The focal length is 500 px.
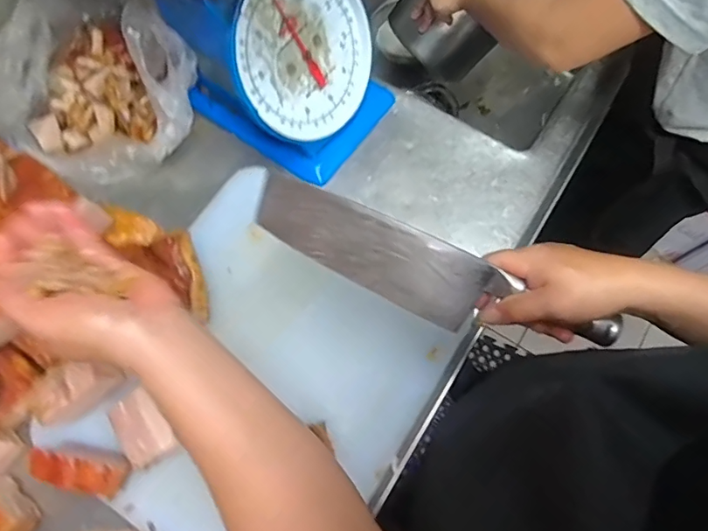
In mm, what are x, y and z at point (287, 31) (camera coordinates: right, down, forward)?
(-75, -264, 568)

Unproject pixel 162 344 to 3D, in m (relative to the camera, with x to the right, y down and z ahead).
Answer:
(-0.135, 0.056, 0.359)

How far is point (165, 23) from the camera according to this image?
585mm

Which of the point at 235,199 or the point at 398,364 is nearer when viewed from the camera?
the point at 398,364

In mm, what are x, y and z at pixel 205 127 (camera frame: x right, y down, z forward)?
(-205, -192, 703)

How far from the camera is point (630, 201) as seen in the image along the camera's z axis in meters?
0.768

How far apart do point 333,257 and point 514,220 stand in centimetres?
29.2

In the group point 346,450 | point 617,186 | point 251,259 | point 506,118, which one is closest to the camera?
point 346,450

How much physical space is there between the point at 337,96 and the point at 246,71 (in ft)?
0.443

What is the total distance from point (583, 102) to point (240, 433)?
2.061 ft

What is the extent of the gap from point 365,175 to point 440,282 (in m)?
0.266

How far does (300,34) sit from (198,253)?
0.282 m

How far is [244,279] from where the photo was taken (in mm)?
590

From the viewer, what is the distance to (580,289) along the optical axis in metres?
0.381

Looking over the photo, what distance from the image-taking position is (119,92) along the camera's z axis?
66.9 centimetres

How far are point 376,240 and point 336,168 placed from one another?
0.262 meters

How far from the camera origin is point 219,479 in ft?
1.202

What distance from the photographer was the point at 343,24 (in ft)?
2.025

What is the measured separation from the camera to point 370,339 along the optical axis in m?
0.569

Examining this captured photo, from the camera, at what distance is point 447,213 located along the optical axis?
2.130ft

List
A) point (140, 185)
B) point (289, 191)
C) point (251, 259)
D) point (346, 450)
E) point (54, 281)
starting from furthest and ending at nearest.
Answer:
point (140, 185) > point (251, 259) > point (346, 450) > point (289, 191) > point (54, 281)

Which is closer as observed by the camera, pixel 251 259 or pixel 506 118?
pixel 251 259

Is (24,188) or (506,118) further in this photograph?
(506,118)
